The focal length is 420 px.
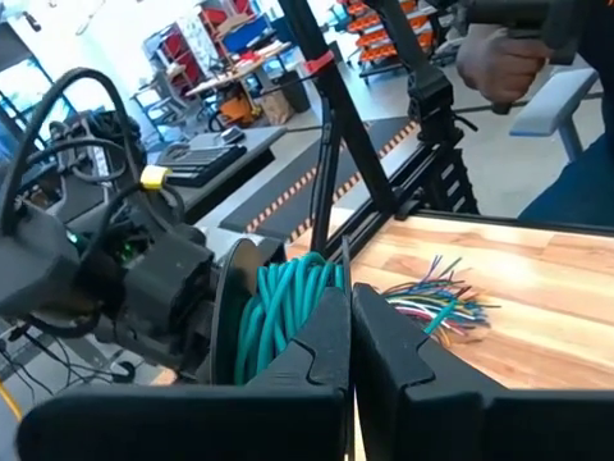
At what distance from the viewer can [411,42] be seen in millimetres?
773

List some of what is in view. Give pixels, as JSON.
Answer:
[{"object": "teal-green cord", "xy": [282, 307]}]

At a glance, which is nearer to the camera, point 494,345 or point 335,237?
point 494,345

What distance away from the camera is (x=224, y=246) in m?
2.65

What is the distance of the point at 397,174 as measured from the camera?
2.825 ft

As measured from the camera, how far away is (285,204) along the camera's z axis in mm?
2709

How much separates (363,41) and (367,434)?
396.9 cm

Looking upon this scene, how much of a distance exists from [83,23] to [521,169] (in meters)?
5.04

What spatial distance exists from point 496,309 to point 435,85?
0.49 m

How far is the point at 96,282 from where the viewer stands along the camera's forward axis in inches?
10.98

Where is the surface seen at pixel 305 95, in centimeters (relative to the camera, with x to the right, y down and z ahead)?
(-1.7, -132.0, 407.1)

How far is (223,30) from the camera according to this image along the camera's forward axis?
4.48 m

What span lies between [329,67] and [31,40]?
17.562 feet

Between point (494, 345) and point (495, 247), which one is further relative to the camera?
point (495, 247)

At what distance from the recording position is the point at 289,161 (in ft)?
10.88

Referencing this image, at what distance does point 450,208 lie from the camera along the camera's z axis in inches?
34.49

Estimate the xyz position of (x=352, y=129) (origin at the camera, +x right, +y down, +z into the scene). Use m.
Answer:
(0.079, -0.173, 0.716)

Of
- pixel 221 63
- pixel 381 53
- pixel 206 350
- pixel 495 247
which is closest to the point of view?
pixel 206 350
